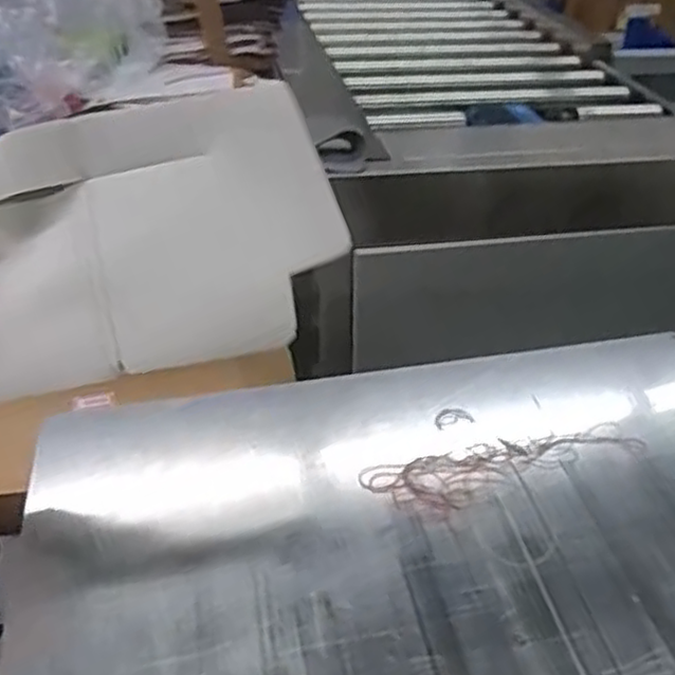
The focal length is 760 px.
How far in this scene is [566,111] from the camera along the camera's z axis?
121.2 cm

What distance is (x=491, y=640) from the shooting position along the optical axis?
0.407 meters

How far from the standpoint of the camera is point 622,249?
1.017 metres

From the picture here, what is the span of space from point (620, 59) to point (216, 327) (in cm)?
116.8

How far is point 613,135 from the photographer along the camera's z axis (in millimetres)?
1000

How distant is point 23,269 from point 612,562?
0.405 metres

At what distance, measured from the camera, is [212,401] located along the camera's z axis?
1.928 feet

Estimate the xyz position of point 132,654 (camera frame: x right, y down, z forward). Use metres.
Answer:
(-0.109, 0.169, 0.409)

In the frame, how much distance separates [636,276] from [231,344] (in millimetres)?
748

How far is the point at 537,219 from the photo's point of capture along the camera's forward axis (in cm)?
98.4

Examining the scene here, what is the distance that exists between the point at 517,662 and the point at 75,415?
1.179 feet

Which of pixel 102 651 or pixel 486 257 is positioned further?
pixel 486 257

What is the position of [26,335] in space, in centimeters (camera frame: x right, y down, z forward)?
(-18.5, -0.1, 46.5)

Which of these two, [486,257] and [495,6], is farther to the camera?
[495,6]

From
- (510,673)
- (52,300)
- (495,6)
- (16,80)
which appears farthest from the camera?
(495,6)

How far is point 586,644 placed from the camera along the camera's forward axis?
404 millimetres

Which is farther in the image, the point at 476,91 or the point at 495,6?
the point at 495,6

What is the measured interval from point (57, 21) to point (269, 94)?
0.449 meters

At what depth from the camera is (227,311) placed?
19.03 inches

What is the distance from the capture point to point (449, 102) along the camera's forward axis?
121.5cm

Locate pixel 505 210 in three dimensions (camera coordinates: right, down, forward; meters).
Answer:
(0.217, -0.165, 0.972)

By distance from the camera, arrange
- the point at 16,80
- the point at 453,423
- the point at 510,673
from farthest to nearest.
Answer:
the point at 16,80, the point at 453,423, the point at 510,673

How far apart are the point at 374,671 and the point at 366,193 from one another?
627 millimetres
